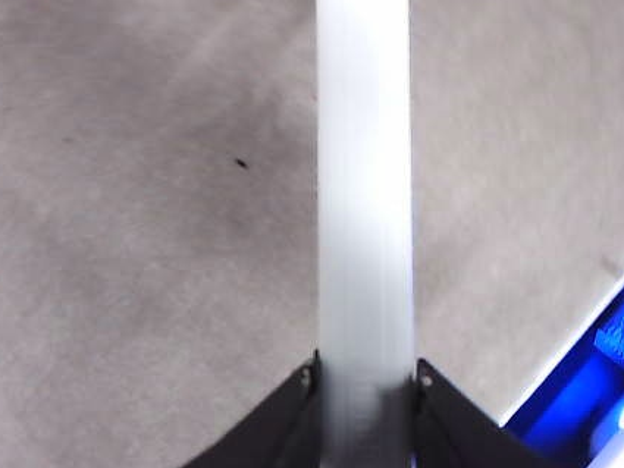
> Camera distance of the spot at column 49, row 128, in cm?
around 30.8 cm
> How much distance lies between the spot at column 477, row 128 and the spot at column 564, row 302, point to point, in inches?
around 3.1 in
